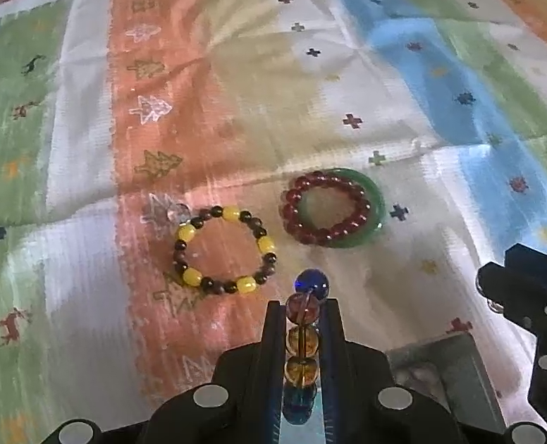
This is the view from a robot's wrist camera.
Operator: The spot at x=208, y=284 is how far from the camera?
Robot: About 31.5 cm from the camera.
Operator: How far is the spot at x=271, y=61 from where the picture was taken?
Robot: 45.2 cm or so.
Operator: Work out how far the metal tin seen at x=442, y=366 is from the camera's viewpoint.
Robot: Around 26.4 cm.
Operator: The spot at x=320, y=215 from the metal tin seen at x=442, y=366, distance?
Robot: 15.5 cm or so.
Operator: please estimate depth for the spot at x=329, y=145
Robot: Somewhere near 38.5 cm.
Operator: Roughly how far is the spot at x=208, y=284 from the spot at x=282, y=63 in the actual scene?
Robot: Somewhere around 26.3 cm.
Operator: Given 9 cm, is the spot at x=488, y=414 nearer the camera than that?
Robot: No
